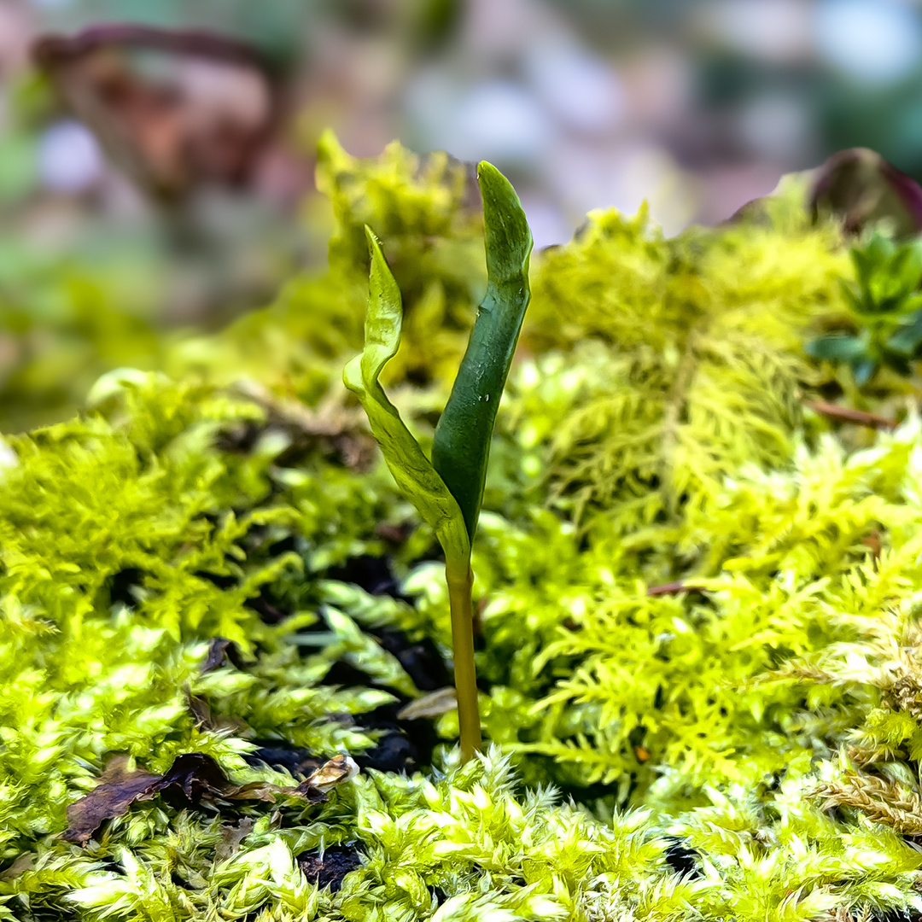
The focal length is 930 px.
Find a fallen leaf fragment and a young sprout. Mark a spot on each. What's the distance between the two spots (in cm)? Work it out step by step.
Fallen leaf fragment: at (191, 785), depth: about 8.0 cm
Young sprout: at (458, 421), depth: about 7.7 cm
Offset in the image plane: about 3.9 cm
Depth offset = 8.0 - 7.7 = 0.3 cm
Straight-line distance = sqrt(offset in the image plane^2 + depth offset^2) = sqrt(3.9^2 + 0.3^2) = 3.9 cm
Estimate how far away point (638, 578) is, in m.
0.109
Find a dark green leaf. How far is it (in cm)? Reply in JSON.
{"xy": [485, 347], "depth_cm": 7.7}
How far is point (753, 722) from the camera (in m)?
0.094
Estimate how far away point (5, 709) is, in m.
0.083
